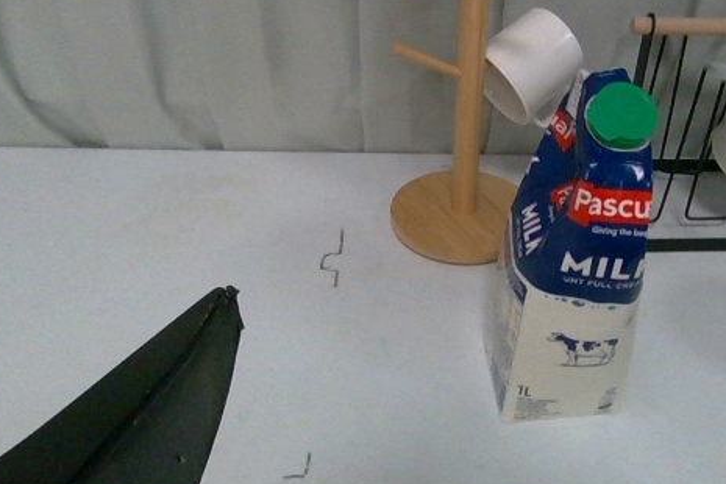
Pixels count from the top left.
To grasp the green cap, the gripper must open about 31 mm.
